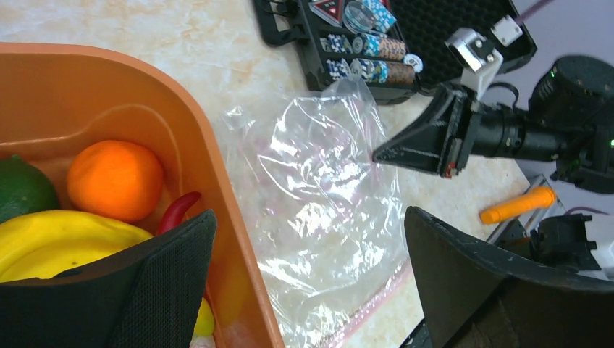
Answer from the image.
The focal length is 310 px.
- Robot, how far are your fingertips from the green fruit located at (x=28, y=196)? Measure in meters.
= 0.231
